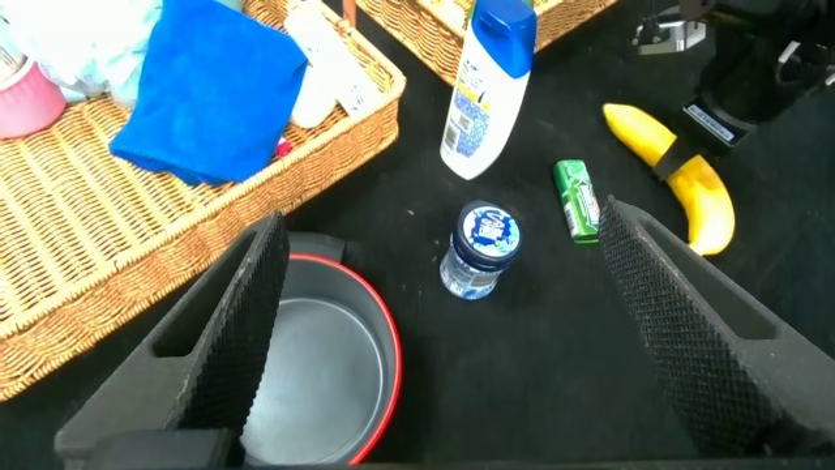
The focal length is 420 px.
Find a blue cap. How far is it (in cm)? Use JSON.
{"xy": [502, 26], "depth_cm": 27.5}
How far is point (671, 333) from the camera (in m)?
0.101
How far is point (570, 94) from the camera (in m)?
0.479
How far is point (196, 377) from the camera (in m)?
0.075
